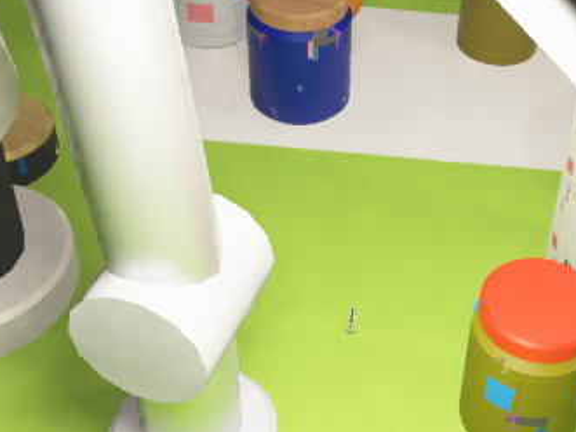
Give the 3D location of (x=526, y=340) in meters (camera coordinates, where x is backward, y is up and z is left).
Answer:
(-0.522, -0.064, -0.122)

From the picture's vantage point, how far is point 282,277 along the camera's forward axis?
700 mm

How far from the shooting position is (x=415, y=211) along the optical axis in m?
0.744

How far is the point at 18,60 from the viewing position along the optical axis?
0.887m

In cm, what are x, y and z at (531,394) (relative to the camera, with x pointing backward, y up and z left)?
(-54.1, -9.5, -12.9)

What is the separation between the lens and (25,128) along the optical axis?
765 millimetres

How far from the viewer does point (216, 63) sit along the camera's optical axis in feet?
2.884

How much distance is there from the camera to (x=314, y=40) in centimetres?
75.6

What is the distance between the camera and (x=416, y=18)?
3.046 feet

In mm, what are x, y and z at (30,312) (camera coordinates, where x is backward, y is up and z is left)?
(-648, -57, 153)

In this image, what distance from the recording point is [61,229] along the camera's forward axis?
0.688 meters

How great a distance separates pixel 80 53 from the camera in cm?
38.3
